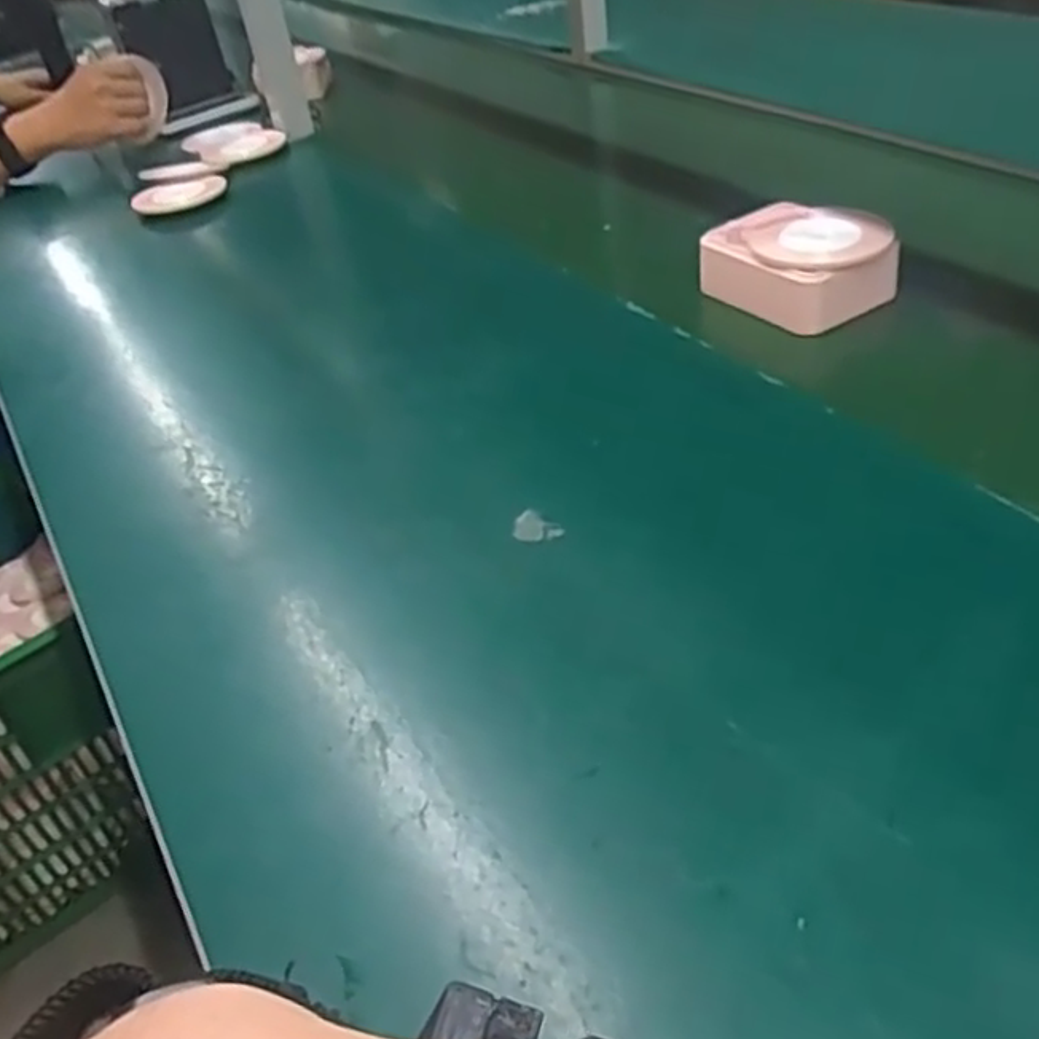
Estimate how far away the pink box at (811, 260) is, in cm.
73.1
